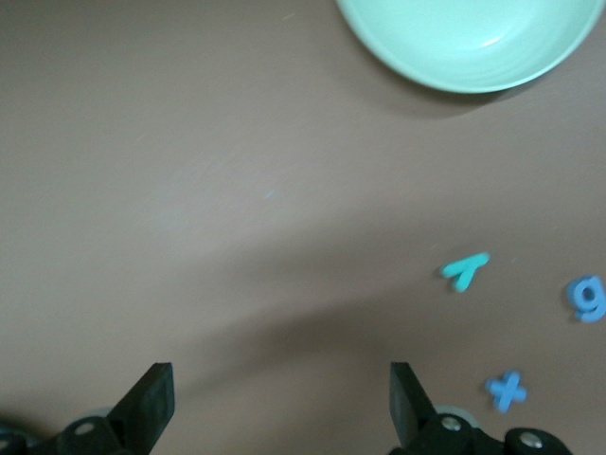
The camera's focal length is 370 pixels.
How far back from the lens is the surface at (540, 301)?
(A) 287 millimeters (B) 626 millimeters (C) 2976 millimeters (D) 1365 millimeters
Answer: A
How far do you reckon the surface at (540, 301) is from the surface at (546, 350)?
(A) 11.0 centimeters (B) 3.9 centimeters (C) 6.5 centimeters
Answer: B
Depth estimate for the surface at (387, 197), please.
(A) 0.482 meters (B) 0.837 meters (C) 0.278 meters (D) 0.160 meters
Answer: C
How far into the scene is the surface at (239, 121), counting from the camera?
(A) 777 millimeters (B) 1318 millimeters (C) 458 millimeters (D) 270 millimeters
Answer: D
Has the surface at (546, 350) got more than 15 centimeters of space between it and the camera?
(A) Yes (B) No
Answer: A
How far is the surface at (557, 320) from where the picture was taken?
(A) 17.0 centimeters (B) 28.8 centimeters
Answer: B
